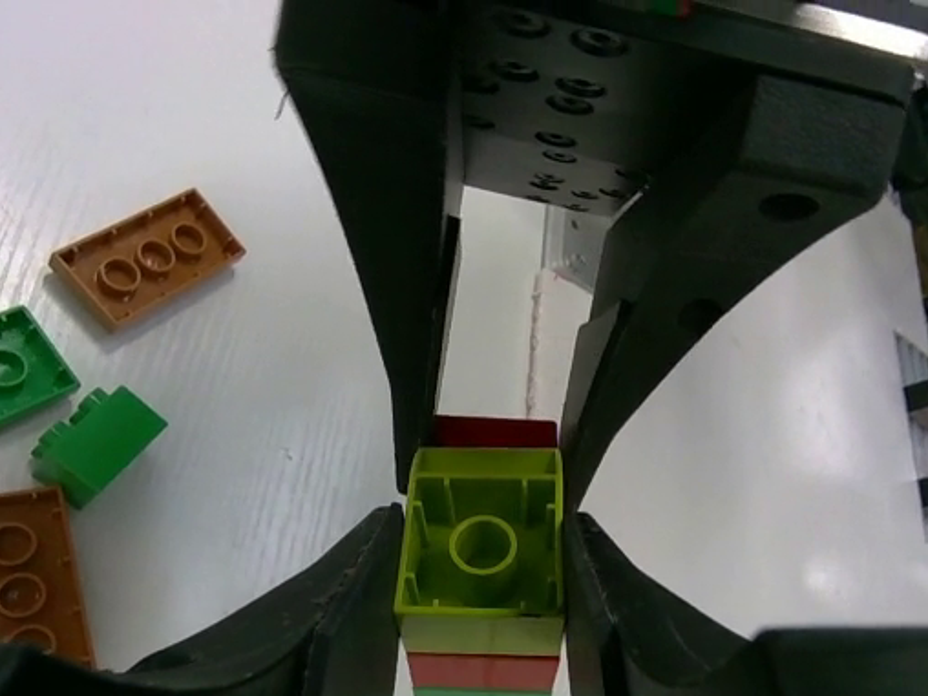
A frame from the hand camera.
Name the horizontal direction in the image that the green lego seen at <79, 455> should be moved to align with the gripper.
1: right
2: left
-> 1
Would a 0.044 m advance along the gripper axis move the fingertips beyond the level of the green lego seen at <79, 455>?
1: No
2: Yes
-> 1
